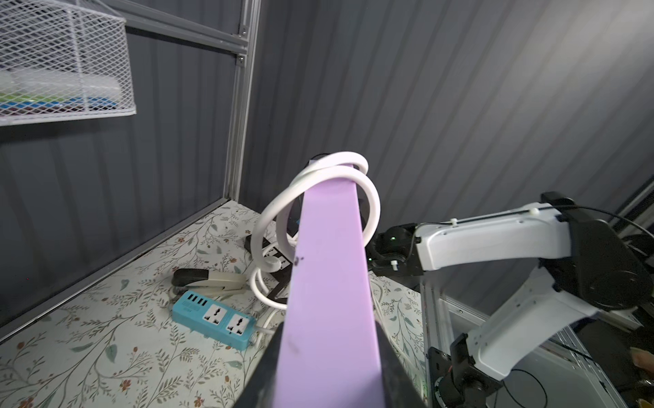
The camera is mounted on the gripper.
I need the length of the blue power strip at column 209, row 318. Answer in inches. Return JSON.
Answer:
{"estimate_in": 6}
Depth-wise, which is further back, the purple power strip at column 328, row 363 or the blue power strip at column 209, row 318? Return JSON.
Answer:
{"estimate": "blue power strip"}
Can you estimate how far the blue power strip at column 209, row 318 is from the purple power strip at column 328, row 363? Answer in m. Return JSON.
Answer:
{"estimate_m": 0.47}
